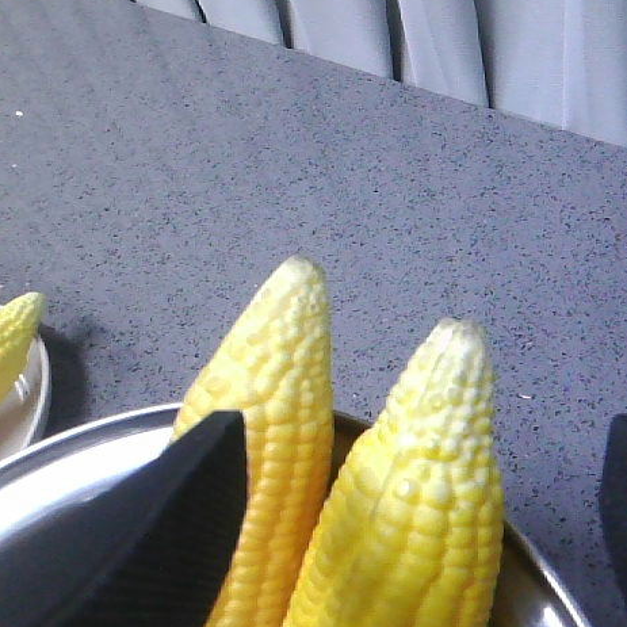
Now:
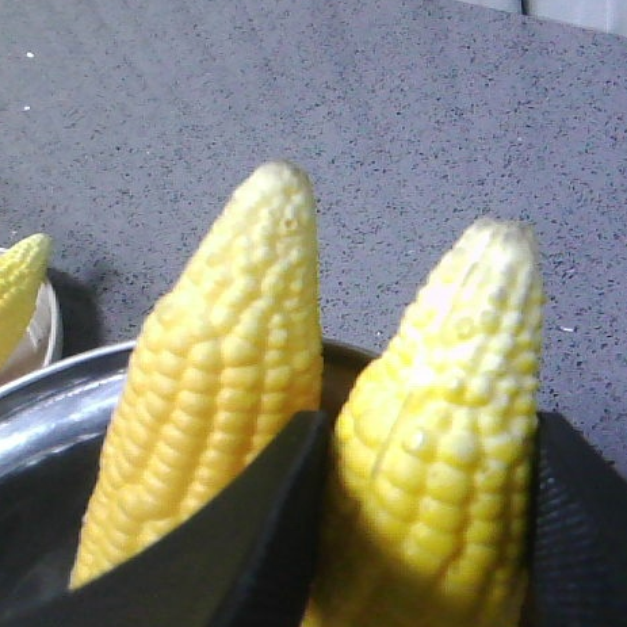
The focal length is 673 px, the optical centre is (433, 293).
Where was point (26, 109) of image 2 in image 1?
[14, 166]
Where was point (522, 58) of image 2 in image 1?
[487, 148]
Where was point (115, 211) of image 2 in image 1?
[103, 270]
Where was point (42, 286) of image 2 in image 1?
[33, 342]
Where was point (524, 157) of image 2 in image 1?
[489, 238]
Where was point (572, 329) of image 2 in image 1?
[530, 397]
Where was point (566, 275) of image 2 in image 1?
[525, 347]
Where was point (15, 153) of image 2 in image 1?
[2, 209]
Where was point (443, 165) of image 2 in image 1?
[416, 241]
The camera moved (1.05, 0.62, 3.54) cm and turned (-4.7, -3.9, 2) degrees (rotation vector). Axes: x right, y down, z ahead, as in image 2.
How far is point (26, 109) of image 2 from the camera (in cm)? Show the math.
Same point in image 1: (14, 166)
Lens distortion: small
Corrected for the turn = (14, 166) rotated by (4.7, 3.9, -2) degrees = (63, 128)
Parallax in x = 63 − 26 = 37 px
Pixels from centre = 63 − 433 = -370 px
Depth = (focal length × move right − pixels from centre × move ahead) ÷ parallax = (673 × 1.05 − (-370) × 3.54) ÷ 37 = (706.65 − (-1309.8)) ÷ 37 = 2016.45 ÷ 37 = 54.5 cm
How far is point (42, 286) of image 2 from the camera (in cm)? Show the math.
Same point in image 1: (33, 342)
Lens distortion: small
Corrected for the turn = (33, 342) rotated by (4.7, 3.9, -2) degrees = (95, 299)
Parallax in x = 95 − 42 = 53 px
Pixels from centre = 95 − 433 = -338 px
Depth = (focal length × move right − pixels from centre × move ahead) ÷ parallax = (673 × 1.05 − (-338) × 3.54) ÷ 53 = (706.65 − (-1196.52)) ÷ 53 = 1903.17 ÷ 53 = 35.9 cm
